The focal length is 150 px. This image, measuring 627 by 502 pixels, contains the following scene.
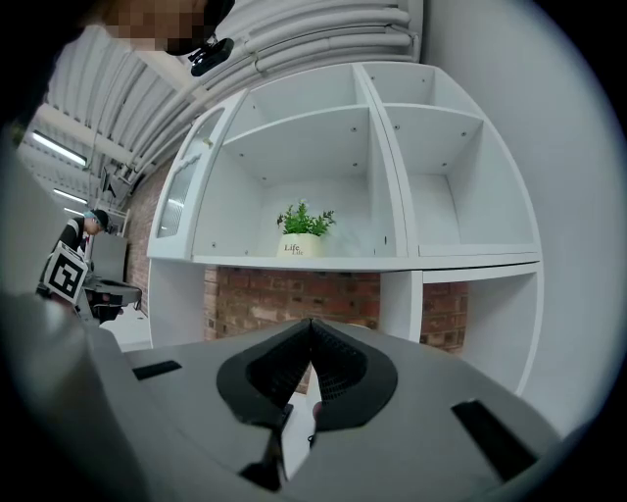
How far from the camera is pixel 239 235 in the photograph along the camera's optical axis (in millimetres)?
423

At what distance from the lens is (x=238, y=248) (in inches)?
16.48

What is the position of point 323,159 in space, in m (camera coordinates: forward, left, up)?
(0.397, -0.032, 0.260)

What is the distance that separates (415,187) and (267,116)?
64.5 centimetres

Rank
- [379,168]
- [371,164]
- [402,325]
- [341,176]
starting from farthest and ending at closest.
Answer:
[341,176] > [371,164] > [379,168] > [402,325]

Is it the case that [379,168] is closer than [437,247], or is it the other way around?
[437,247]

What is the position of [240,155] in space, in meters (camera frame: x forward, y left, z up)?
(0.370, 0.213, 0.273)

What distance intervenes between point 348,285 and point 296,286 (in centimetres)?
18.1

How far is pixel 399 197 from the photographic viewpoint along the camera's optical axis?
18.3 cm

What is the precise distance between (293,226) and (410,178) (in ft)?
1.353

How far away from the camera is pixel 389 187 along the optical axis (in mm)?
190

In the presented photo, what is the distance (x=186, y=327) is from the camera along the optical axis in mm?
444

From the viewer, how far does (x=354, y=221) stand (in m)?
0.435

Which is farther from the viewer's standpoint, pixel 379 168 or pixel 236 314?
pixel 236 314

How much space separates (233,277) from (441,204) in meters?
0.831

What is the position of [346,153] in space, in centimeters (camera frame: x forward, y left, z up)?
(36.6, -9.3, 26.2)

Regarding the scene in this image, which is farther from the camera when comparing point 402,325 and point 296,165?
point 296,165

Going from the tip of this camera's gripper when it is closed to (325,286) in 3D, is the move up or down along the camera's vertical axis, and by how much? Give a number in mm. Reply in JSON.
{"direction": "down", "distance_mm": 78}

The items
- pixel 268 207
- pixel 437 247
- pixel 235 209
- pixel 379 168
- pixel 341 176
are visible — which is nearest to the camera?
pixel 437 247

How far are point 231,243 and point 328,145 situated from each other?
378 millimetres

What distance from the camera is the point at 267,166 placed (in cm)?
42.6

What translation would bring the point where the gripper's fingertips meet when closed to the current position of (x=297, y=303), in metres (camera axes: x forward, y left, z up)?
(0.396, 0.048, -0.143)

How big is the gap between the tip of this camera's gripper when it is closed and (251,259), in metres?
0.155

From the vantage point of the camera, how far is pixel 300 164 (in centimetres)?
42.2

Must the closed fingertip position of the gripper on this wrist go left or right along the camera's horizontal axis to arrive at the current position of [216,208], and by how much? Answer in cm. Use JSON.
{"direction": "left", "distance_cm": 24.1}

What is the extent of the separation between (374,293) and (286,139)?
51.1 cm

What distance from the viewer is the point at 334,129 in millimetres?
293
